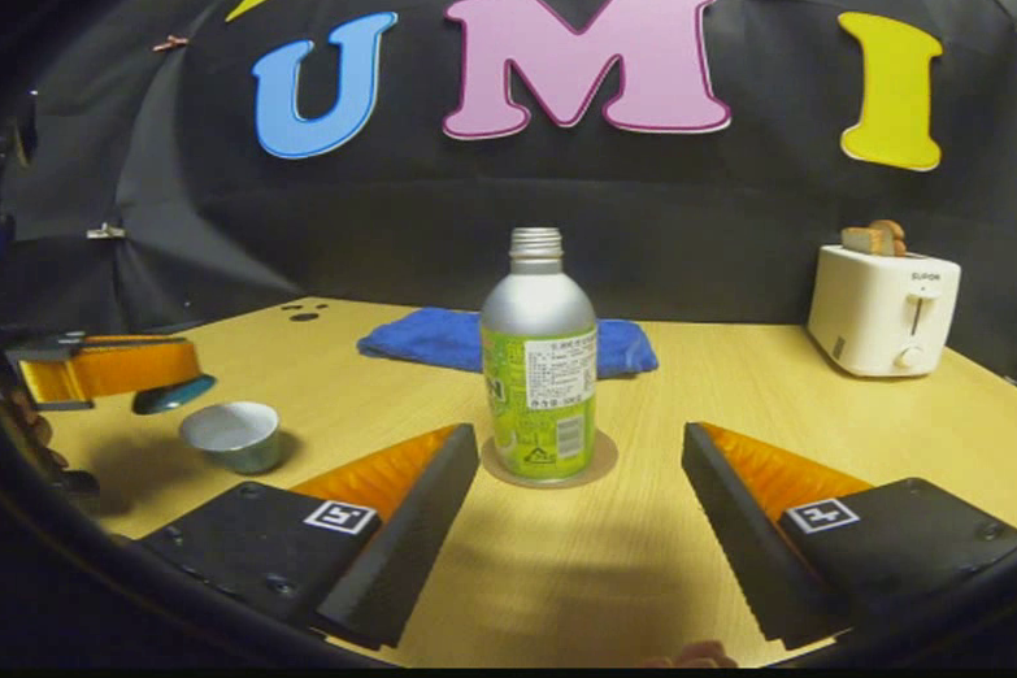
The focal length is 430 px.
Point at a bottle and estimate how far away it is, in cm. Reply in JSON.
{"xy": [534, 314], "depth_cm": 20.7}
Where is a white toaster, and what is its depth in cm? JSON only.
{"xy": [881, 312], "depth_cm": 32.9}
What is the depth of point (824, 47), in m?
0.372
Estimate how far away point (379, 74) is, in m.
0.493
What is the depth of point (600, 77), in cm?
45.4
